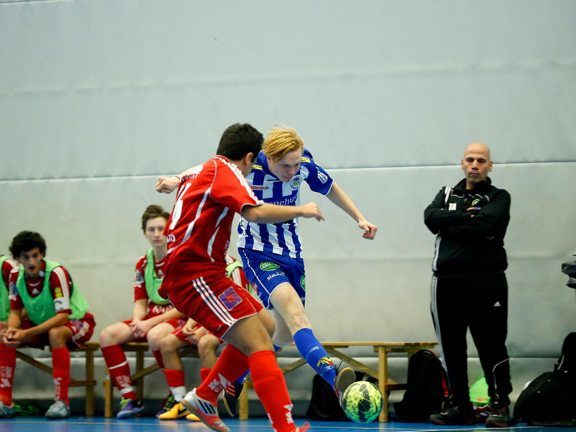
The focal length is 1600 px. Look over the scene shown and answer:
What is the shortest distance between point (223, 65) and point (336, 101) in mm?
1267

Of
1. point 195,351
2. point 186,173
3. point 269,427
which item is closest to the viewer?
point 186,173

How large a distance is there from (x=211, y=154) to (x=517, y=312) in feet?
11.3

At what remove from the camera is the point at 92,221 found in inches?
618

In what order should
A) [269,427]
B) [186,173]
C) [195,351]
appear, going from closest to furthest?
1. [186,173]
2. [269,427]
3. [195,351]

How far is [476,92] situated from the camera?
46.4ft

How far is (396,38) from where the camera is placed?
14.6 meters

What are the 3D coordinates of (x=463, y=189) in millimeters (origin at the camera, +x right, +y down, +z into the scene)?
(1363, -207, 12418)

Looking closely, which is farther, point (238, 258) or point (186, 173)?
point (238, 258)

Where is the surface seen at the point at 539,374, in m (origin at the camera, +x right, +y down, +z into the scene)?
(2.09, 1.32, 13.26)

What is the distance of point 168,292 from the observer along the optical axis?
8.11 meters

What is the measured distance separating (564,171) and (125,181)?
4391 millimetres

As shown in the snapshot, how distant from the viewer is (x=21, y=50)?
1628cm

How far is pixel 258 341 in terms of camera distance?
7770 millimetres

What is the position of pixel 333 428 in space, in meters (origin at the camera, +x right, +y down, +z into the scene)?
(0.33, 1.54, 11.63)

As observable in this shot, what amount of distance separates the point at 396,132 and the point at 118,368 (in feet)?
10.7

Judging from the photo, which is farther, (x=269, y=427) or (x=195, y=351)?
(x=195, y=351)

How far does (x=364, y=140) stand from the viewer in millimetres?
14636

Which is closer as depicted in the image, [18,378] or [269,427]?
[269,427]

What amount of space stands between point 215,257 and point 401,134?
6.66m

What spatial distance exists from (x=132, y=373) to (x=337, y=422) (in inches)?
115

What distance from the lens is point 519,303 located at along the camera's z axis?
13722 mm

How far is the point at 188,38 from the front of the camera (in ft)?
51.0
